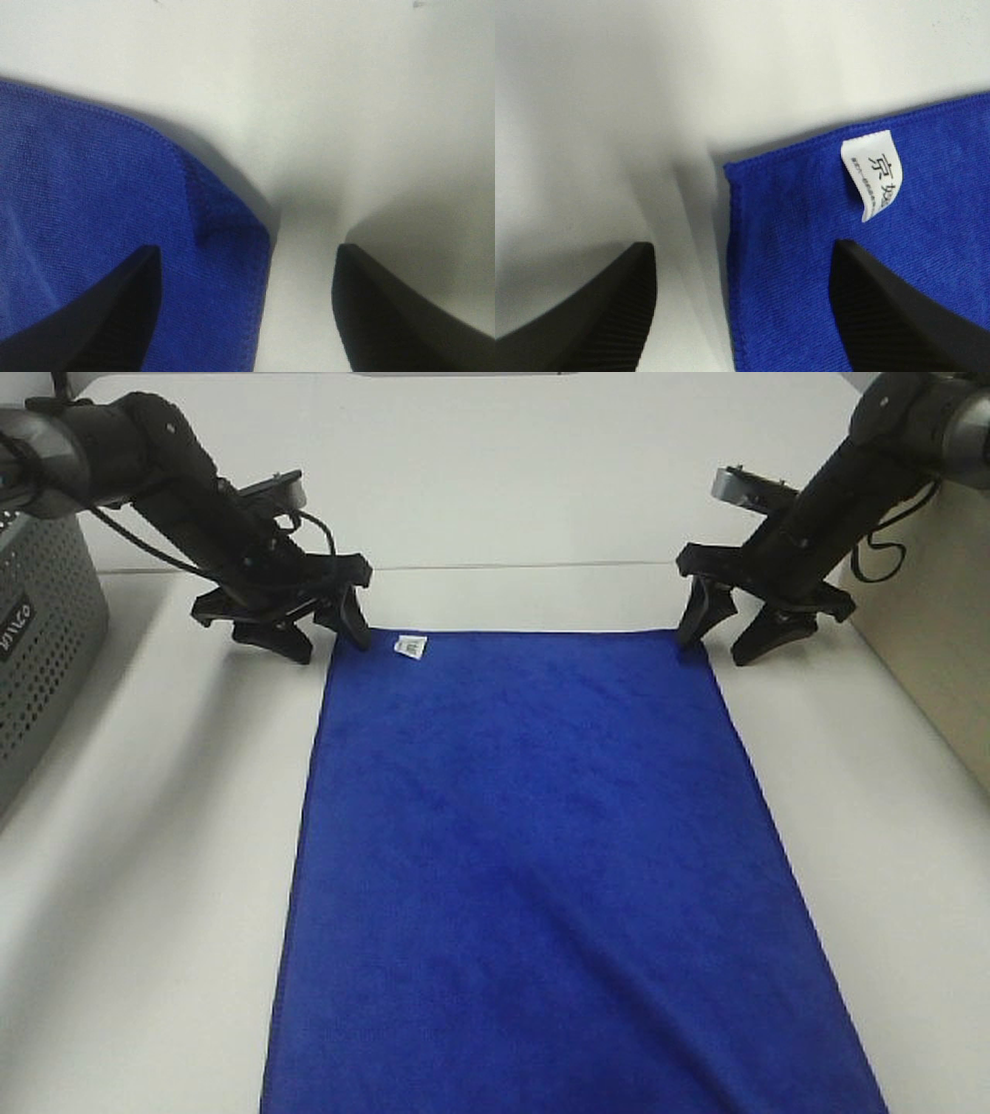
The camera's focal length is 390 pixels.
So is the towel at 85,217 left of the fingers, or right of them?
left
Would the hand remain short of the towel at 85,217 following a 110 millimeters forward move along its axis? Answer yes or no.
no
